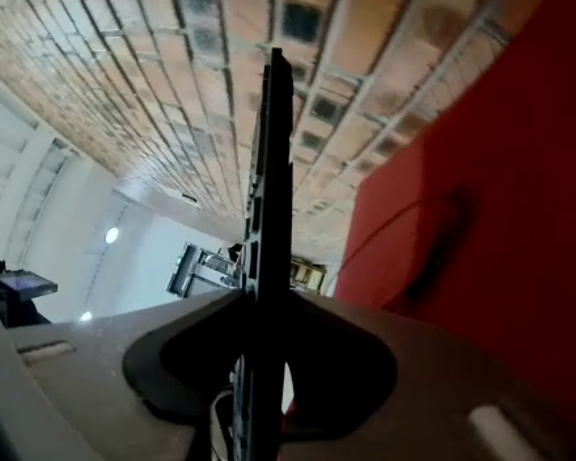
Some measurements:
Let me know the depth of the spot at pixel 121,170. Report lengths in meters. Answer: 1.201
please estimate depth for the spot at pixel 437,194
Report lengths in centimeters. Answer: 19.3
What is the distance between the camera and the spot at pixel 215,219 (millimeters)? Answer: 1900
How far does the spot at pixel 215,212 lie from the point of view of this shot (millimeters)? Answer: 1501
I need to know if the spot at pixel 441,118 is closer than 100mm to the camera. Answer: No.
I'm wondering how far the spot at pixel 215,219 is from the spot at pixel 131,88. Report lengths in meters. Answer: 1.681
